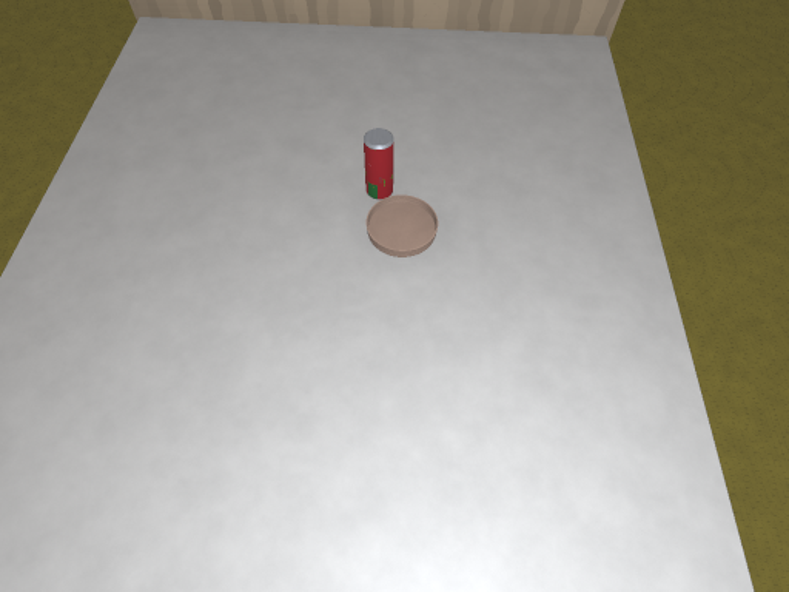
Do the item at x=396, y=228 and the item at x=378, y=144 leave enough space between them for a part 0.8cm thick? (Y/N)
Y
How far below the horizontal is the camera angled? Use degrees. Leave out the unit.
58
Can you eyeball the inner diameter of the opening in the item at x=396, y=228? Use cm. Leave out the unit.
12.7
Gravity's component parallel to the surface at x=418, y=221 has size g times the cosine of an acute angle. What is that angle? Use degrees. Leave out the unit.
90
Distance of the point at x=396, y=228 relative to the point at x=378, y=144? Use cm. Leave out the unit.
15.6
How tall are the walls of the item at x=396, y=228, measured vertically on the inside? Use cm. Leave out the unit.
1.6
